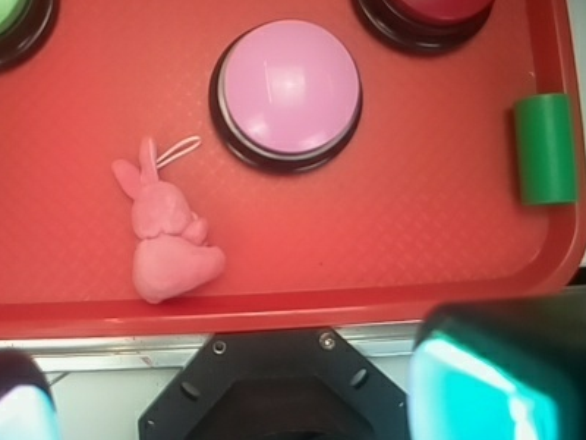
[request] From where this photo was taken, how far away is the green cylinder near column 545, row 148?
[reply] The green cylinder near column 545, row 148 sits about 0.289 m away.
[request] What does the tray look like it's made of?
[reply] It looks like textured, molded plastic.
[request] Depth to the pink button near column 286, row 91, please.
[reply] 0.258 m or so.
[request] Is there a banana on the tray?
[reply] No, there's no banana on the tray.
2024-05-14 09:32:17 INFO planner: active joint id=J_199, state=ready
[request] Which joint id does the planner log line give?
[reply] J_199
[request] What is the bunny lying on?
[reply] the red tray
[request] Quick one: depth of the pink plush bunny near column 169, row 232?
[reply] About 0.267 m.
